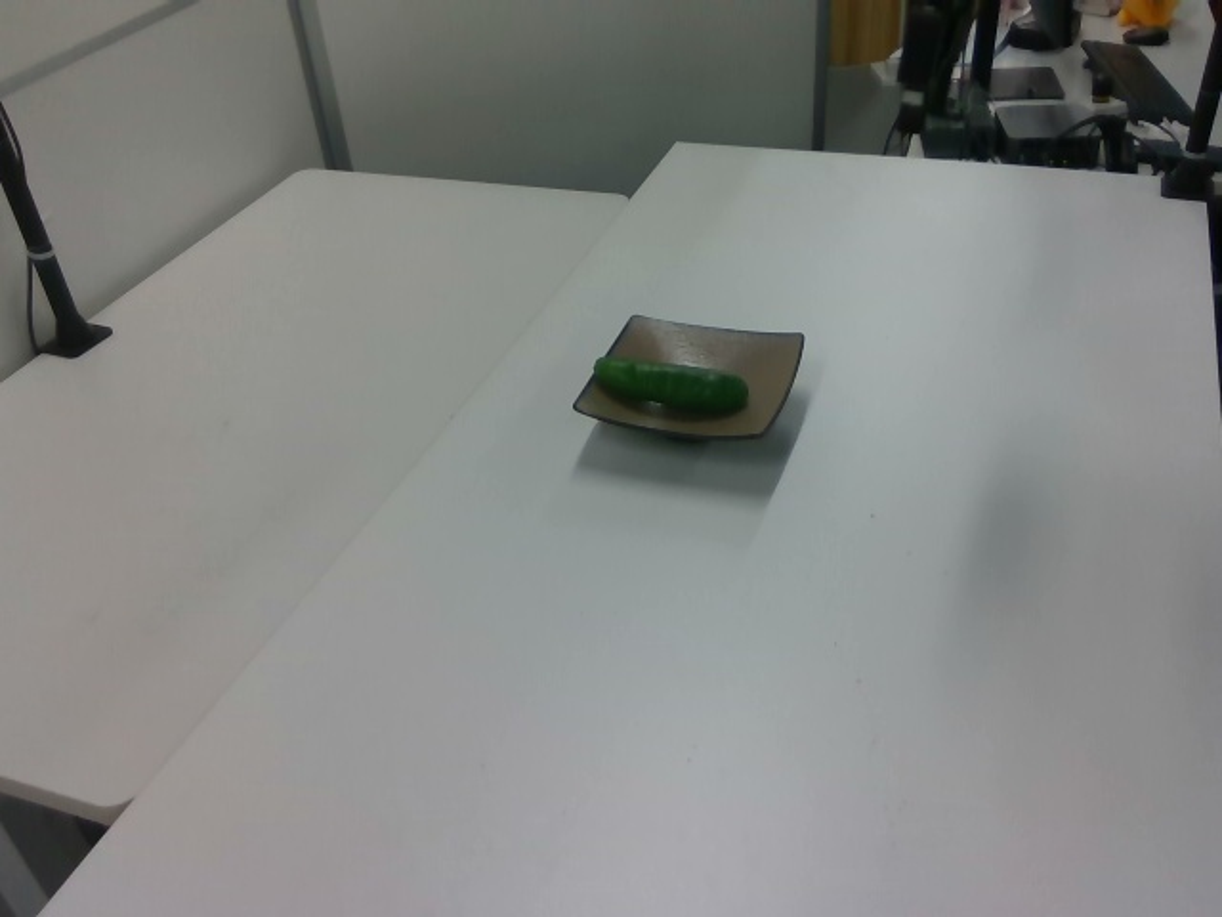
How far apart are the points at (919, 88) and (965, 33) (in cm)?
9.1
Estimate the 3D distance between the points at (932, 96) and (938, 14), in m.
0.144
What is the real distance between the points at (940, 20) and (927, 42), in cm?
1.9
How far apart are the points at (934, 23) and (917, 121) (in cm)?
8.4
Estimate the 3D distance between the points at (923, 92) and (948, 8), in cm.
6.7
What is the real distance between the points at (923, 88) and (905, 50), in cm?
3.9
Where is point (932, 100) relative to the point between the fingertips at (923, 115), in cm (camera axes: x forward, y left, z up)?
3.3, -1.7, 2.4
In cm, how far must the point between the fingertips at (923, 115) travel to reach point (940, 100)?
4.4
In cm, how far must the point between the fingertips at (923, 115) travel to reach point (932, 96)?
4.4
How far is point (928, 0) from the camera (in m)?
0.947
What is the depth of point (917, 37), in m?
0.940
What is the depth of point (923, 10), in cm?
92.6
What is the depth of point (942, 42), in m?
0.970
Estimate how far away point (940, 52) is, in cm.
96.1
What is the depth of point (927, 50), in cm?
93.5
